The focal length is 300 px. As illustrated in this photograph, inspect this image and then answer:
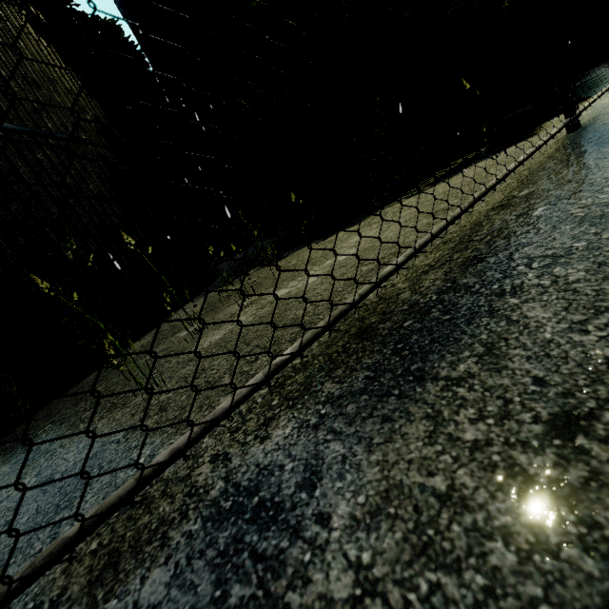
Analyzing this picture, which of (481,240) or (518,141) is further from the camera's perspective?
(518,141)

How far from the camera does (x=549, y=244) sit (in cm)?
105

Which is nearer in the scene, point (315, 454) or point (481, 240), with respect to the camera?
point (315, 454)

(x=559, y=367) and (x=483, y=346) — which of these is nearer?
(x=559, y=367)

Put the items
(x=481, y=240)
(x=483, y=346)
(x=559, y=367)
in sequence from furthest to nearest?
(x=481, y=240)
(x=483, y=346)
(x=559, y=367)

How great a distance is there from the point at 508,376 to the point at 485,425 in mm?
144

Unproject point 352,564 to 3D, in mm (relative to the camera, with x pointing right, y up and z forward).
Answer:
(75, -409, 478)

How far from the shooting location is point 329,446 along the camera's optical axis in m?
0.70

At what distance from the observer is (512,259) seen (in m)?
1.07

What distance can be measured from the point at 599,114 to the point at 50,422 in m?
5.05

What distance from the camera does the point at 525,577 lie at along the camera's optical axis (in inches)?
15.3

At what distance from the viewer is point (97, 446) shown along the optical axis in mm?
1397

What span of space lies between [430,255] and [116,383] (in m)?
2.42

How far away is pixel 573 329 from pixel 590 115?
3.30 meters

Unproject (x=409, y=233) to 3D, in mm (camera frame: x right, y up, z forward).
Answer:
(725, 489, 2100)

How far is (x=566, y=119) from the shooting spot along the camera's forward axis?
2428 mm

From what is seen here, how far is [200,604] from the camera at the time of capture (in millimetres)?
521

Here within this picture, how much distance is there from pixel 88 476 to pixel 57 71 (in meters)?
6.89

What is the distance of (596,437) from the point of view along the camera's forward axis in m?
0.49

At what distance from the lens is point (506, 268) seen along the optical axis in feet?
3.39

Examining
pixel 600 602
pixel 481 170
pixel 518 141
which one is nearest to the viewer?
pixel 600 602

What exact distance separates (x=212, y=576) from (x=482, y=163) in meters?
3.97

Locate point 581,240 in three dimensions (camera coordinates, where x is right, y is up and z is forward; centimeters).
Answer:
(90, 21, 99)
